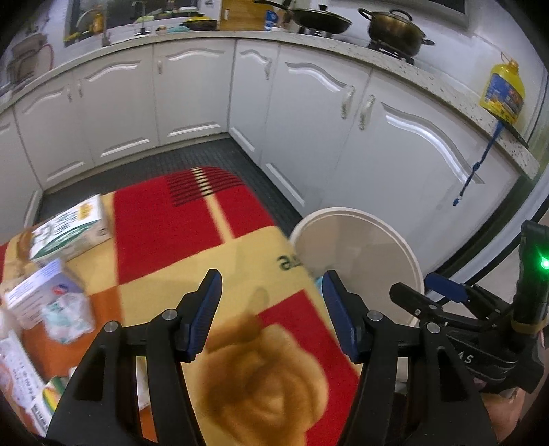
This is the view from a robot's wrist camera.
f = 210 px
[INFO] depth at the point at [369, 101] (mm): 444
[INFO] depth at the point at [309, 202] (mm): 833
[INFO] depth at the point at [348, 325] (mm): 75
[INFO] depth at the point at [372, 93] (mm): 429
